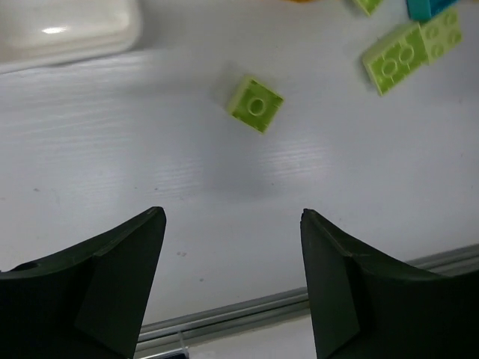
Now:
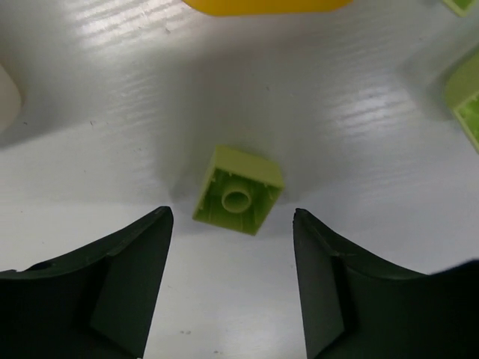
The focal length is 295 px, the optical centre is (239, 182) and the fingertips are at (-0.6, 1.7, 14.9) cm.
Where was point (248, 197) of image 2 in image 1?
[263, 104]
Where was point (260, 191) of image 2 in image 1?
[271, 100]
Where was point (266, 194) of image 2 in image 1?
[274, 102]
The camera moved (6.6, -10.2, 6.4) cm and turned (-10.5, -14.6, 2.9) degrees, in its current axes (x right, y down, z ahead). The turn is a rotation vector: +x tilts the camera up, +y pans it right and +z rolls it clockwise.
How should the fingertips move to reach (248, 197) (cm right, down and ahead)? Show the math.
Same point in image 1: (263, 104)
Lens distortion: small
Corrected for the turn = (263, 104) rotated by (10.5, 14.6, -2.9) degrees = (341, 32)
Disparity in y = 32 - 197 = -165 px
Pixels from centre = 32 - 182 = -150 px
Depth = (focal length × move down - pixels from centre × move ahead) / disparity = (295 × (-10.2) - (-150) × 6.4) / (-165) = (-3009 - (-960)) / (-165) = -2049 / (-165) = 12.4 cm
Right of the camera = (x - centre x) × depth / focal length = (248 - 239) × 12.4 / 295 = 0.4 cm
Down from the camera = (y - centre y) × depth / focal length = (197 - 182) × 12.4 / 295 = 0.6 cm
Offset = (right, down, depth) - fingertips = (0.4, 0.6, 12.4) - (-0.6, 1.7, 14.9) = (1.0, -1.1, -2.5) cm
Would closing now pinch that exact spot? no
